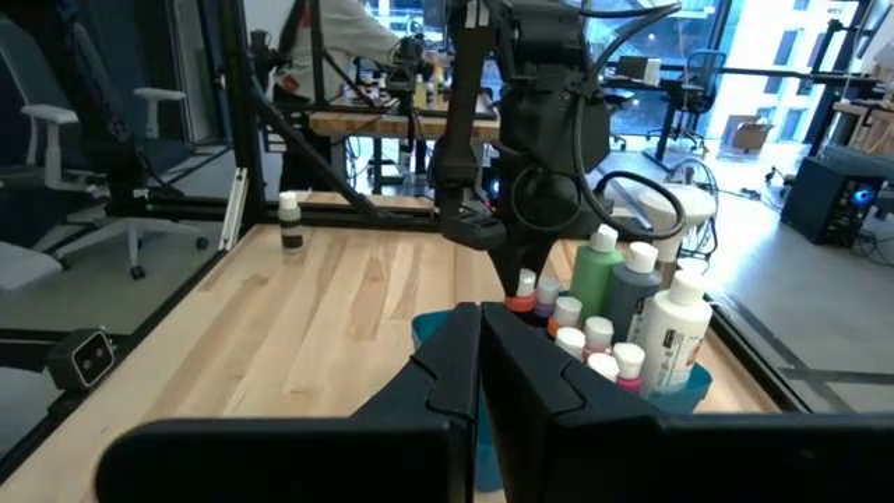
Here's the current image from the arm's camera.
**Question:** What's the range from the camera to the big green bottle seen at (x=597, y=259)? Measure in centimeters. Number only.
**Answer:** 48.0

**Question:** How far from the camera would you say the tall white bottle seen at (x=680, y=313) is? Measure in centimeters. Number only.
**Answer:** 39.3

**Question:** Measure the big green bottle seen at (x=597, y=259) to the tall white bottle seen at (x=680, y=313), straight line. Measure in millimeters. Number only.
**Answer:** 108

